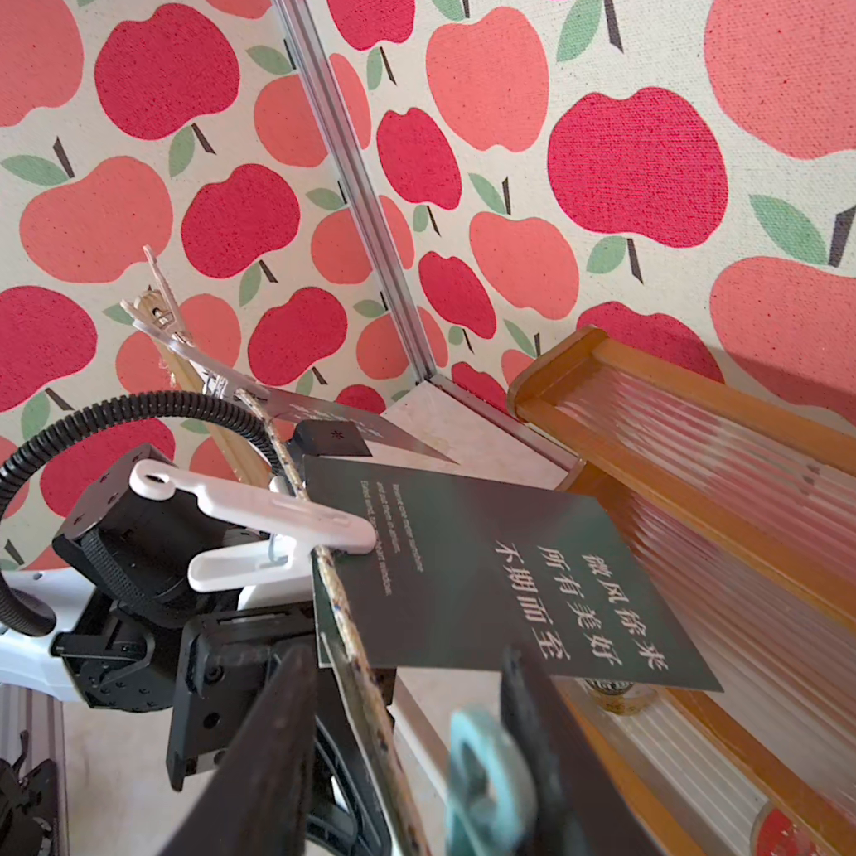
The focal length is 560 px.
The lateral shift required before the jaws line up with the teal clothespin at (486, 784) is 1.1 cm to the right.
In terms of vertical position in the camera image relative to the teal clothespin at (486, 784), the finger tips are further up.
